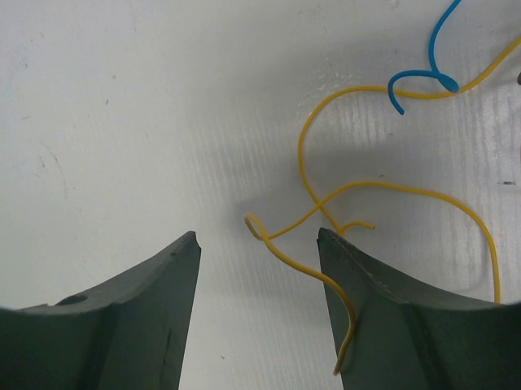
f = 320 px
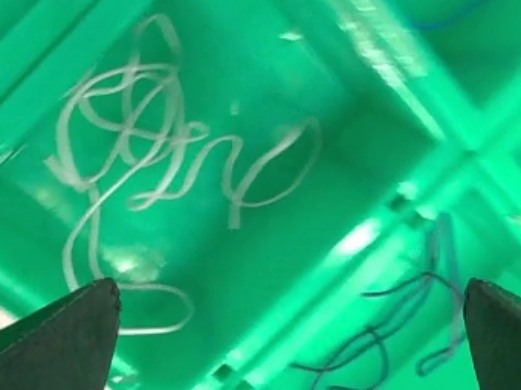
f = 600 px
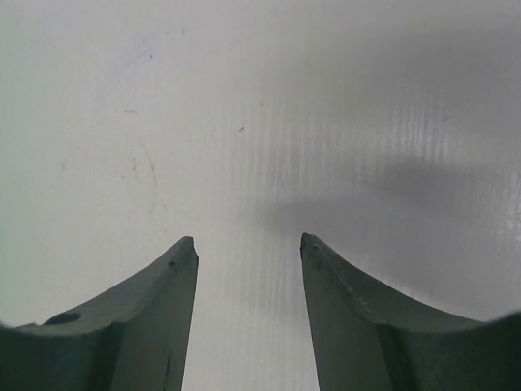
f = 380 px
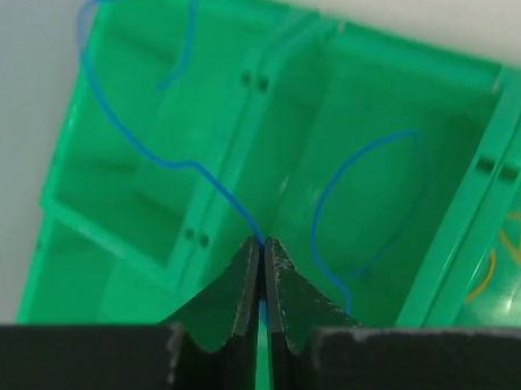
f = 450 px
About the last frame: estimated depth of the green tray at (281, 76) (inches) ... 9.0
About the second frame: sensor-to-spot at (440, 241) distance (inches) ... 11.8
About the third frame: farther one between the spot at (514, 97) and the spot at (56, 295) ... spot at (56, 295)
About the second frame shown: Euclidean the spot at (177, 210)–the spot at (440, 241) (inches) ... 5.2
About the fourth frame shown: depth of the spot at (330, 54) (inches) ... 10.0
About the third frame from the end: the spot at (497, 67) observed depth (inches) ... 8.3
